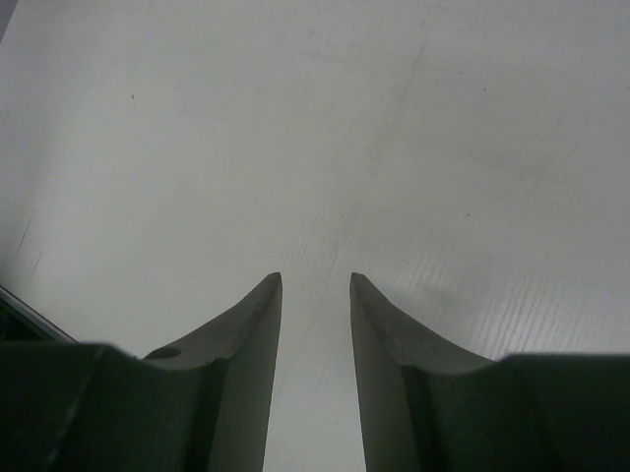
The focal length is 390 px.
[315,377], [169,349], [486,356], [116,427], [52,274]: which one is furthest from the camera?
[52,274]

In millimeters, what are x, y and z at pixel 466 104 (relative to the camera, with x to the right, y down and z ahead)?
(118, -108, 301)

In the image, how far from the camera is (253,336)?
0.09m

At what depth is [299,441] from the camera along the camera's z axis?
0.31 m

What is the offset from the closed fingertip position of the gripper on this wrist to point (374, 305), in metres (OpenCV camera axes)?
(0.018, 0.000, -0.042)

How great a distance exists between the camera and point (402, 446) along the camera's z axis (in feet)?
0.23

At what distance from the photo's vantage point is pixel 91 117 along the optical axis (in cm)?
45.4

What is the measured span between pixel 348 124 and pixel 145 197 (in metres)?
0.23

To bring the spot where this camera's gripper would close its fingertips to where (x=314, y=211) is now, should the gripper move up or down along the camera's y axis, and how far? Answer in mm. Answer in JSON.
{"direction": "up", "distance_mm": 43}

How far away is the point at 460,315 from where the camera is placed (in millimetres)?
278

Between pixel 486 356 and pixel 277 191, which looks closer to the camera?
pixel 486 356

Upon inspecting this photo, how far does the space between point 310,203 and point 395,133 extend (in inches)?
3.61

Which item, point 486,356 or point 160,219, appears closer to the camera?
point 486,356

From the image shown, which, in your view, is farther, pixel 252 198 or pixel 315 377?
pixel 252 198

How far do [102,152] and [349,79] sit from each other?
0.966ft

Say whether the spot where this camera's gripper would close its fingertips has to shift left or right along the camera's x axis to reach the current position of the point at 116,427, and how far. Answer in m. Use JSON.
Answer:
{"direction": "left", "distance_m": 0.018}

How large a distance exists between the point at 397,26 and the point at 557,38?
0.412 ft

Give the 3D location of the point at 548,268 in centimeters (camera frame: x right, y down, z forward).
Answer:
(16.1, 1.9, 26.3)

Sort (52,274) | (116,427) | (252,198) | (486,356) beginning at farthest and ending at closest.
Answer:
(52,274)
(252,198)
(486,356)
(116,427)

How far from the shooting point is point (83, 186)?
0.44 metres

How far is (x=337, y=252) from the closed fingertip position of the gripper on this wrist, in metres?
0.17

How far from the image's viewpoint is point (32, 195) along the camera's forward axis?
47.1 centimetres

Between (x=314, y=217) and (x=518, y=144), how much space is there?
0.17 m

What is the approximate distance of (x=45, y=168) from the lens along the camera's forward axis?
1.539ft

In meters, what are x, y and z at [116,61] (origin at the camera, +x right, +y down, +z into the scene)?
(-0.238, -0.214, 0.453)

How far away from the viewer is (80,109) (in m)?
0.46

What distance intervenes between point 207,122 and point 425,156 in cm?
22.2
